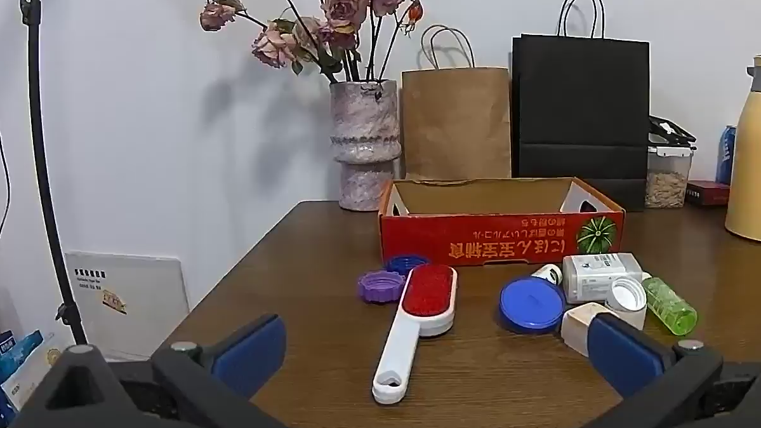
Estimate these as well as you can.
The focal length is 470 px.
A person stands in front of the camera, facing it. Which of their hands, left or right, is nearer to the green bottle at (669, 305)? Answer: Left
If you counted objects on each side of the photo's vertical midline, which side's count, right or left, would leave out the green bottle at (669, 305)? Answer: Left
